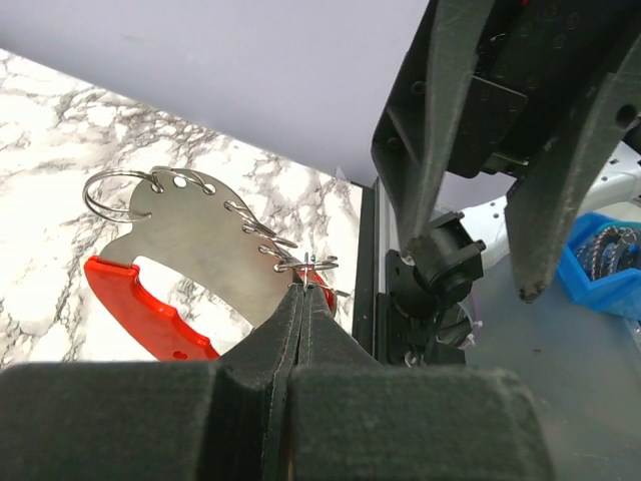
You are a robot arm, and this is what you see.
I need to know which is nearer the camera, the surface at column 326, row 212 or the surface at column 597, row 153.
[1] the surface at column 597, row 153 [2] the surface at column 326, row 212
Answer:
[1]
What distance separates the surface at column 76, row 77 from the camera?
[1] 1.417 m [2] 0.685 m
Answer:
[2]
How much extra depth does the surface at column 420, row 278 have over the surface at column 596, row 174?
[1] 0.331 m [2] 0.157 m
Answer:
[1]
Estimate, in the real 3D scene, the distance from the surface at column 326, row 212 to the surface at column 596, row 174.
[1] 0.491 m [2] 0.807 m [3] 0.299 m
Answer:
[1]
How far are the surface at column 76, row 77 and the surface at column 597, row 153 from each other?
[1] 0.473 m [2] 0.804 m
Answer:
[2]
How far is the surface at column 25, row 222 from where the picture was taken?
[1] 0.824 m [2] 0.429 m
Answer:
[2]
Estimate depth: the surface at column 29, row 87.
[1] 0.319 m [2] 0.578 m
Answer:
[2]
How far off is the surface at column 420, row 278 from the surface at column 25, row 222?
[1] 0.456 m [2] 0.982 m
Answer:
[1]
